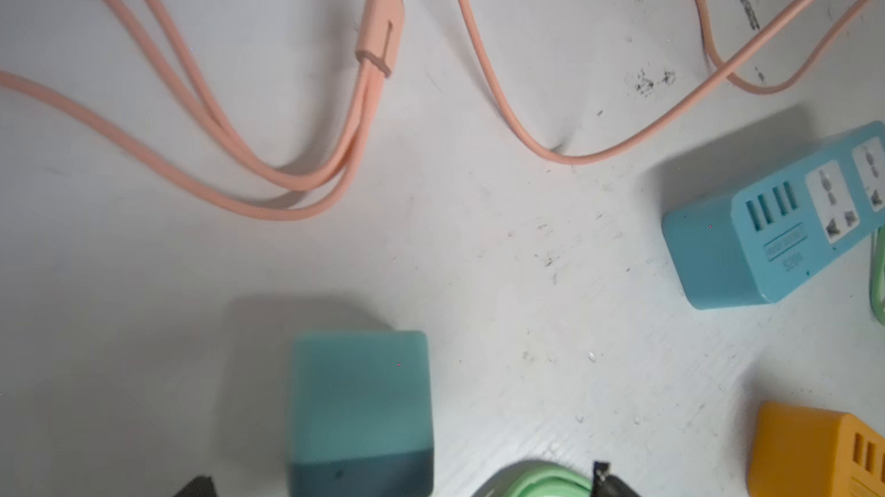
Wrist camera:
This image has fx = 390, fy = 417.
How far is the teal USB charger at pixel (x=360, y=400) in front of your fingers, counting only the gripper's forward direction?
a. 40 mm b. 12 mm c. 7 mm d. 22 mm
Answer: d
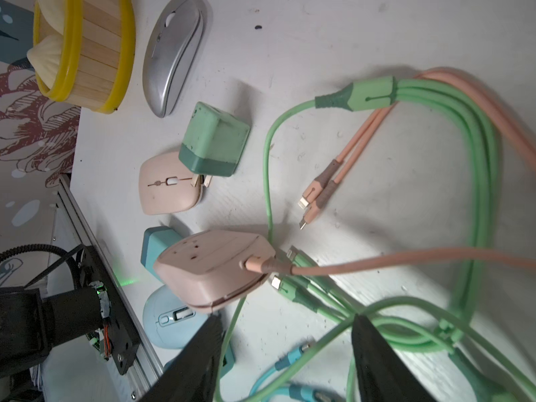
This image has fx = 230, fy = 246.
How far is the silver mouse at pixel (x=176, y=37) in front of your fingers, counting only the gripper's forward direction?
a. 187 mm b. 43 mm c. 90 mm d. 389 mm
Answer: a
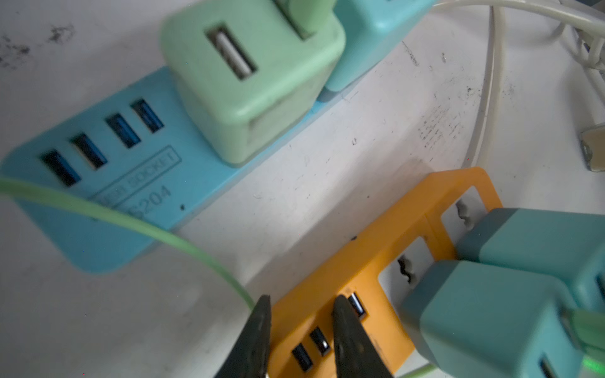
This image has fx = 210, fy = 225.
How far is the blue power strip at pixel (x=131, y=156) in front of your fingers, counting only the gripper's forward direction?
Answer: 11 mm
